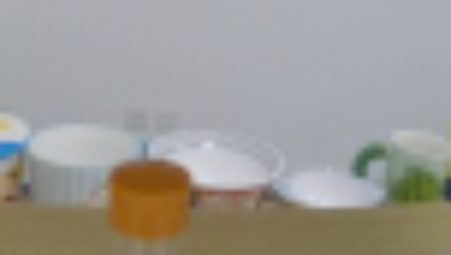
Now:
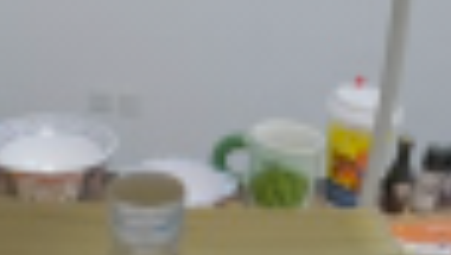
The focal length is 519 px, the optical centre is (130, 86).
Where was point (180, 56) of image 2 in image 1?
[217, 71]
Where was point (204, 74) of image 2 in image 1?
[240, 88]
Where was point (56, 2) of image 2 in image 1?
[93, 17]
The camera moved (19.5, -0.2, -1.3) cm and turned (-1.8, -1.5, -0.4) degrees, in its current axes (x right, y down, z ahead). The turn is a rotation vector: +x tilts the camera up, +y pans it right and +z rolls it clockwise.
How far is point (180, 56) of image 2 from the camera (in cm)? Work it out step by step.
Same point in image 1: (217, 71)
Lens distortion: small
Corrected for the turn = (217, 71) rotated by (1.8, 1.5, 0.4) degrees = (231, 55)
Disparity in x = 231 - 180 = 51 px
Pixels from centre = 231 - 130 = 101 px
Depth = (focal length × move right - pixels from centre × move ahead) / disparity = (519 × 19.5 - 101 × (-1.3)) / 51 = (10120.5 - (-131.3)) / 51 = 10251.8 / 51 = 201.0 cm
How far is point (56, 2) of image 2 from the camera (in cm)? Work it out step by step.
Same point in image 1: (93, 17)
Lens distortion: small
Corrected for the turn = (93, 17) rotated by (1.8, 1.5, 0.4) degrees = (107, 0)
Disparity in x = 107 - 56 = 51 px
Pixels from centre = 107 - 130 = -23 px
Depth = (focal length × move right - pixels from centre × move ahead) / disparity = (519 × 19.5 - (-23) × (-1.3)) / 51 = (10120.5 - 29.9) / 51 = 10090.6 / 51 = 197.9 cm
